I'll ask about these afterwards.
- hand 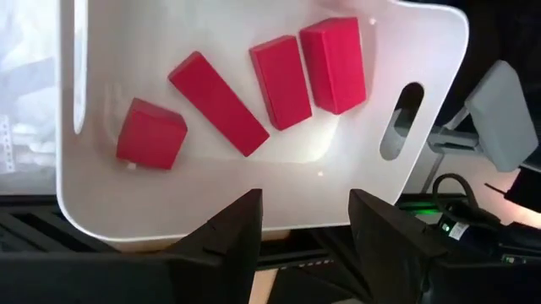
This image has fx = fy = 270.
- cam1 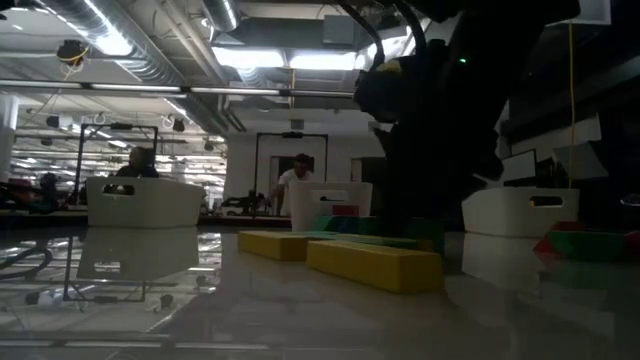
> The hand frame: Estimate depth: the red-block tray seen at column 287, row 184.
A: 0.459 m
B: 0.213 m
B
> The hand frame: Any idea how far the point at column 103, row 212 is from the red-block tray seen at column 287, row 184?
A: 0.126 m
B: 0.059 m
A
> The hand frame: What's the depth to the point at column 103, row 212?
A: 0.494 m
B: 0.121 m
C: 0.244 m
B
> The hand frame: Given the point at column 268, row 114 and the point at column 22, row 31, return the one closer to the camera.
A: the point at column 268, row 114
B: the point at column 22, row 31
B
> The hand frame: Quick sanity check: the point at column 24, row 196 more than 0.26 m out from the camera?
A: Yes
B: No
B
